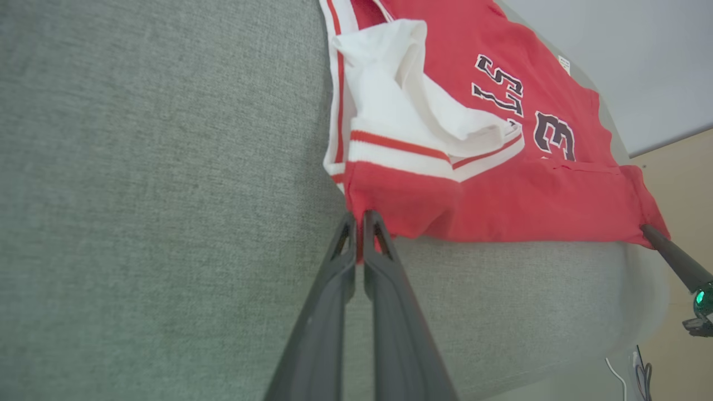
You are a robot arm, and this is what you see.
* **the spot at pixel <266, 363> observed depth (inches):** 4
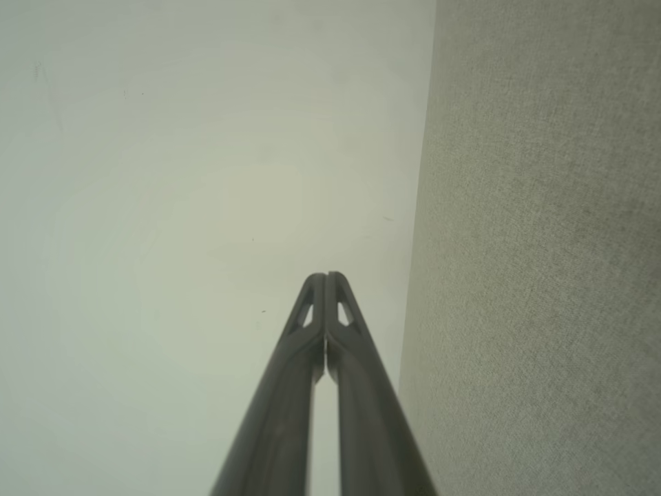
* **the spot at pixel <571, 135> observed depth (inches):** 7
